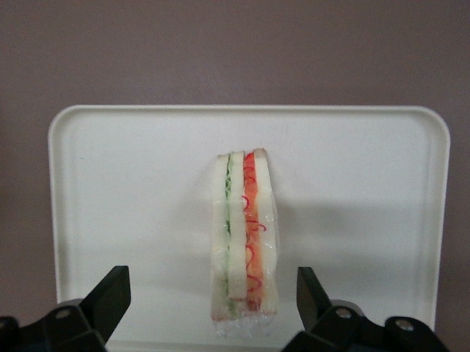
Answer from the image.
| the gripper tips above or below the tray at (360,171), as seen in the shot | below |
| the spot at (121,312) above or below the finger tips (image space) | below |
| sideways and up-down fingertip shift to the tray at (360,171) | right: 5 inches and up: 2 inches |
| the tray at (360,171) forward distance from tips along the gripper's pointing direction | 5 inches |
